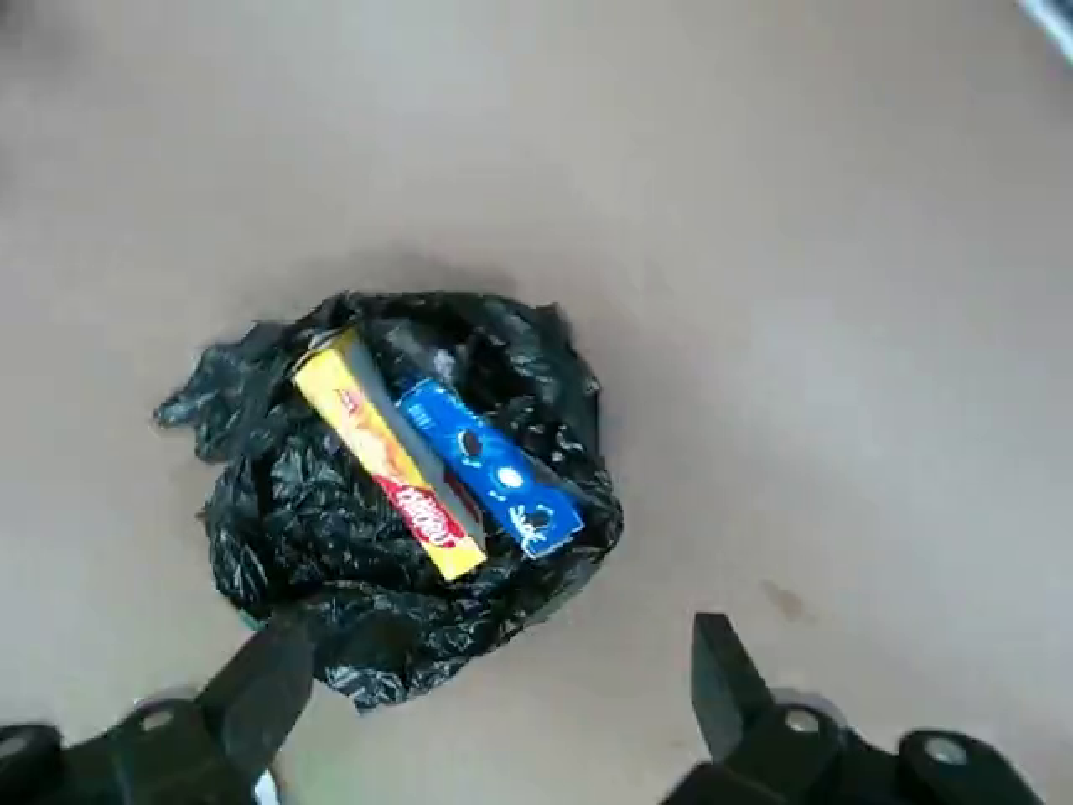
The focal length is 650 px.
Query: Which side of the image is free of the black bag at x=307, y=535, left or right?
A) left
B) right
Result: B
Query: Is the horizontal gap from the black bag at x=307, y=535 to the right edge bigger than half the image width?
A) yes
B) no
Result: A
